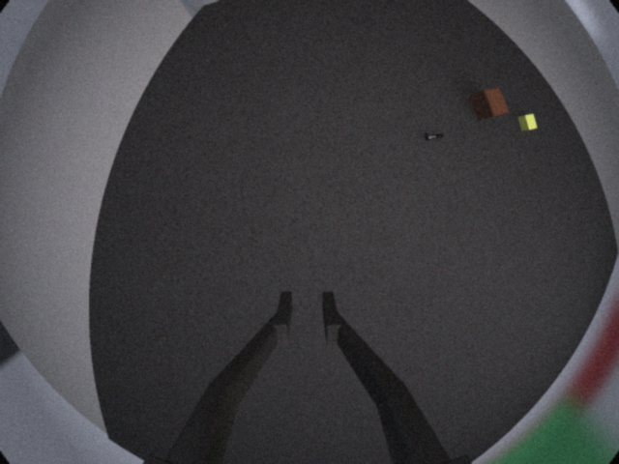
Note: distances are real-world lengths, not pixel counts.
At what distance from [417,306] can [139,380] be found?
41.4cm

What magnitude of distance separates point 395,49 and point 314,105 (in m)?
0.111

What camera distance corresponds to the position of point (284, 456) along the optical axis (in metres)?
0.291

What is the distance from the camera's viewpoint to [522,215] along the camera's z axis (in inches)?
8.53

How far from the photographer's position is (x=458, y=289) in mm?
231

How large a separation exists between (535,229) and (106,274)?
0.572m

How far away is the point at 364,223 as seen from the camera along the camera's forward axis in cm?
21.3

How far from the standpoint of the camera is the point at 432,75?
185 millimetres

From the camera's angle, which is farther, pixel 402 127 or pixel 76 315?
pixel 76 315

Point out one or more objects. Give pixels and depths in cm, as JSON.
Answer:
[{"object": "bolt", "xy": [430, 136], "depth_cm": 19.1}, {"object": "cube", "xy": [488, 103], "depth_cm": 16.5}, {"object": "block", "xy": [527, 122], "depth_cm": 18.0}]

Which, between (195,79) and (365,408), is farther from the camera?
(365,408)

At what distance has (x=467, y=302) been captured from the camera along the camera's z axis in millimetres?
235

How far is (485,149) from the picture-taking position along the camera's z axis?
20.1 centimetres

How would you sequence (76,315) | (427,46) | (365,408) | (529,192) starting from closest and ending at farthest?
(427,46) < (529,192) < (365,408) < (76,315)

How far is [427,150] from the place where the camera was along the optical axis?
0.659ft

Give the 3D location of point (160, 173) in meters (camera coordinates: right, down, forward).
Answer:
(-0.149, -0.058, 0.197)

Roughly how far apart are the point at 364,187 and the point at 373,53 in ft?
0.456

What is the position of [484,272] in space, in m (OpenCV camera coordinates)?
(0.211, 0.049, 0.228)
